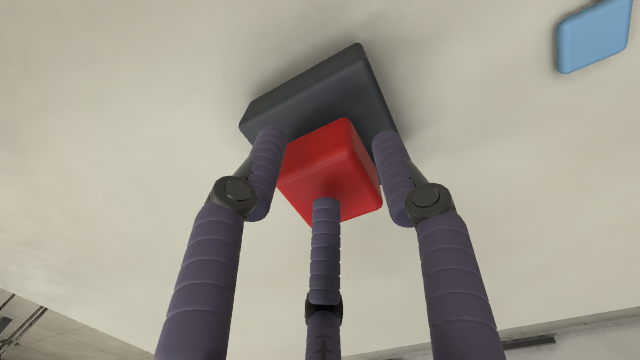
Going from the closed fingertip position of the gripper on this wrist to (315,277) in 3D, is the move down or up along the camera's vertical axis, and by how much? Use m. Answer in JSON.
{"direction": "down", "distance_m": 0.042}

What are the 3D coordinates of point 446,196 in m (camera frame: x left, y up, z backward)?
(-0.037, -0.005, -0.081)

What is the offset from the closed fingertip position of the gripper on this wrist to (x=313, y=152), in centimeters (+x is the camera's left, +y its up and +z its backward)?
(0.7, 1.5, -1.6)

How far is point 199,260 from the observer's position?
0.066m

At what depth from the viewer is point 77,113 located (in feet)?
0.715

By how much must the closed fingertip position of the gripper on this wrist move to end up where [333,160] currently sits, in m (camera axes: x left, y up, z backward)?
(-0.003, 0.010, -0.007)

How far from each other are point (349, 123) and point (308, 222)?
6.2 centimetres

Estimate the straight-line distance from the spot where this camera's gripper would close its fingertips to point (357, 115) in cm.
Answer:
5.9

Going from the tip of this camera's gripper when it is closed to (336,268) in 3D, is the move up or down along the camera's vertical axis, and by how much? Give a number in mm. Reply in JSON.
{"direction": "down", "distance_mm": 38}

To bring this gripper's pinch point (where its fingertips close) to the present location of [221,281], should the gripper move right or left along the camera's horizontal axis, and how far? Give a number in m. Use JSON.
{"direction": "left", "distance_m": 0.027}

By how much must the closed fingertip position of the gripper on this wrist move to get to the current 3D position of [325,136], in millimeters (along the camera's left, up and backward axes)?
(1, 24, -22)

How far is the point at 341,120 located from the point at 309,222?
2.45 inches

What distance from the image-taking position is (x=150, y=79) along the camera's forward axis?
199 millimetres

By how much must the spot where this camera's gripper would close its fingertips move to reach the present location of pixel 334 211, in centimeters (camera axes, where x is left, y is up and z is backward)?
(-0.3, -1.4, -0.2)

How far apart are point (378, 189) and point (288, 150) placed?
0.057 m

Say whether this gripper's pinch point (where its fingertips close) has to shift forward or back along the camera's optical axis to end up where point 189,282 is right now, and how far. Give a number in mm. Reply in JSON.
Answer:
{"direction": "back", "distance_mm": 67}

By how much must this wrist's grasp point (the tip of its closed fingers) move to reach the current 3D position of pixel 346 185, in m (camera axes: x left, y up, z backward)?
(-0.010, -0.002, -0.016)

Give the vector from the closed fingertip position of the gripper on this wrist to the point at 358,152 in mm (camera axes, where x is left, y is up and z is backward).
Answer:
(-16, 15, -13)

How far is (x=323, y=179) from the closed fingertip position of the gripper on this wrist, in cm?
1.4

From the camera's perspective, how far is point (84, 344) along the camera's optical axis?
2467 millimetres
